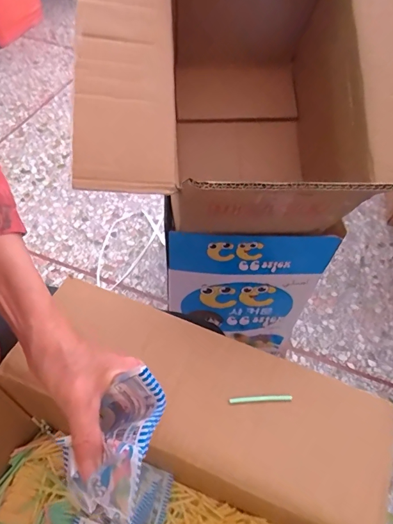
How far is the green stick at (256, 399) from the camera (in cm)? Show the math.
Edges: (228, 401), (292, 397)
Physical span ≈ 6.4 cm
Span in the image = √((292 - 228)² + (401 - 397)²) = 64 px
Focal length ≈ 390 px
Distance = focal length × physical span / span in the image = 390 × 6.4 / 64 = 39.0 cm
